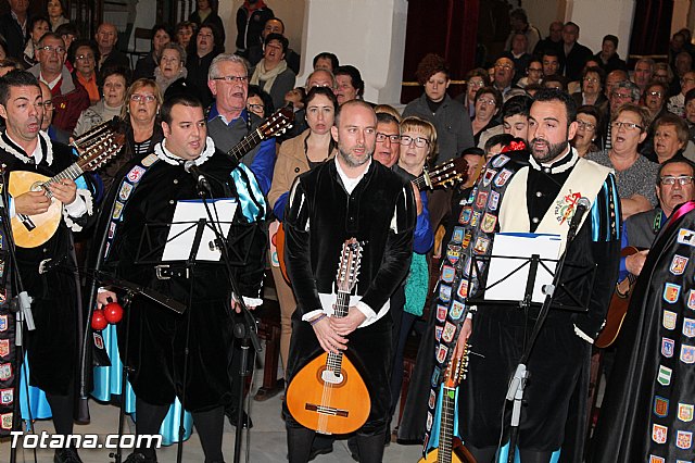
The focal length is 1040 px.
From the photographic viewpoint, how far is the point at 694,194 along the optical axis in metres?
6.08

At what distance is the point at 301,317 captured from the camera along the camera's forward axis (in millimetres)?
5312

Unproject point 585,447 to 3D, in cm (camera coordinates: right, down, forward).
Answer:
(151, 136, 658)

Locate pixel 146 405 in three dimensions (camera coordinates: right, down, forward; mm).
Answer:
(-1095, 948, 5660)

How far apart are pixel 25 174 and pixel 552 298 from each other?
2.76 metres

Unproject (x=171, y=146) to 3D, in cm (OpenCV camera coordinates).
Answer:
(-93, -45, 549)

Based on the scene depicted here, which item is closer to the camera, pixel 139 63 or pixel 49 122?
pixel 49 122

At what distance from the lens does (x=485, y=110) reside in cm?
964

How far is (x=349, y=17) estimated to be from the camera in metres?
11.5

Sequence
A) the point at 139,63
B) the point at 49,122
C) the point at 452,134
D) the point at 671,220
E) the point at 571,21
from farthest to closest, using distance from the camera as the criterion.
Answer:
the point at 571,21, the point at 139,63, the point at 452,134, the point at 49,122, the point at 671,220

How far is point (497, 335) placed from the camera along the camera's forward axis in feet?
17.0

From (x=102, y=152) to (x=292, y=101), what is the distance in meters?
4.24

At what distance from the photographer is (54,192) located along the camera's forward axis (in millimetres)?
5340

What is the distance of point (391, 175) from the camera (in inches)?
212

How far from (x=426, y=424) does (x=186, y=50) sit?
8436 mm

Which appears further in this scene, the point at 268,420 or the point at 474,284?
the point at 268,420

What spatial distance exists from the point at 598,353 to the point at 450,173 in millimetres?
1453

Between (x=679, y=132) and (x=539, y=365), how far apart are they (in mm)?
3188

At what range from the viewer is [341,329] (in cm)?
517

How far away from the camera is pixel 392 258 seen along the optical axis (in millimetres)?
5305

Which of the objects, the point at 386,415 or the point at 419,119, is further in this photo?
the point at 419,119

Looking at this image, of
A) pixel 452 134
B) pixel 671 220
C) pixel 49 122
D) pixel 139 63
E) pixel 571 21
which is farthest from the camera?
pixel 571 21

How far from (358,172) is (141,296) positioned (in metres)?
1.33
